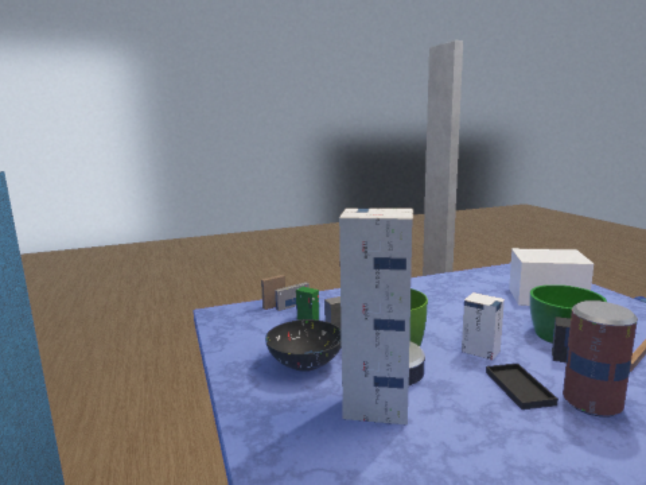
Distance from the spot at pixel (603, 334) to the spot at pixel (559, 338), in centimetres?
14.9cm
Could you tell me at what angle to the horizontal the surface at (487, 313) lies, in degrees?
90 deg
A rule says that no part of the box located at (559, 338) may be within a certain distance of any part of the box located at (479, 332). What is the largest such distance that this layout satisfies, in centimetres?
7.1cm
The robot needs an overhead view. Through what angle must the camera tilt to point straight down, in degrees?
76 deg
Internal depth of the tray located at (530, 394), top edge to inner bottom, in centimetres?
0.8cm
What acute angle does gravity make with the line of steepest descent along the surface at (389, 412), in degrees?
0 deg
